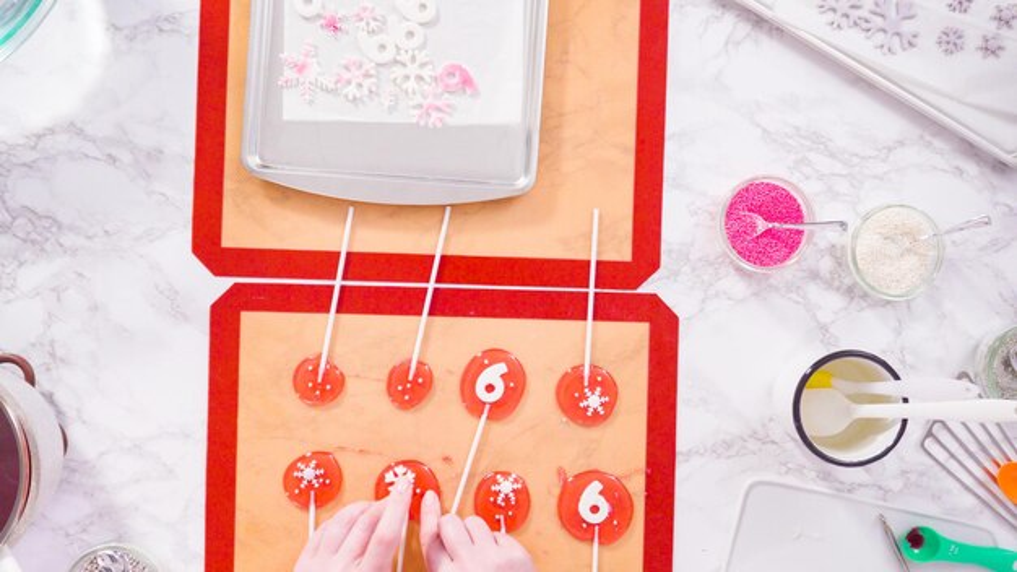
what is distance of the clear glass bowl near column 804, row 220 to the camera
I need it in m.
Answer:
From the lens, the clear glass bowl near column 804, row 220 is about 0.85 meters away.
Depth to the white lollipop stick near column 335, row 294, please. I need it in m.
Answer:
The camera sees the white lollipop stick near column 335, row 294 at a depth of 0.84 meters.
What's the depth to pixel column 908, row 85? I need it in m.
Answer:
The distance between the lens and pixel column 908, row 85 is 0.85 meters.
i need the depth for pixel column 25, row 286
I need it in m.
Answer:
Pixel column 25, row 286 appears at a camera distance of 0.83 meters.
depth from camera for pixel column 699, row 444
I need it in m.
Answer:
Measured from the camera, pixel column 699, row 444 is 0.87 meters away.
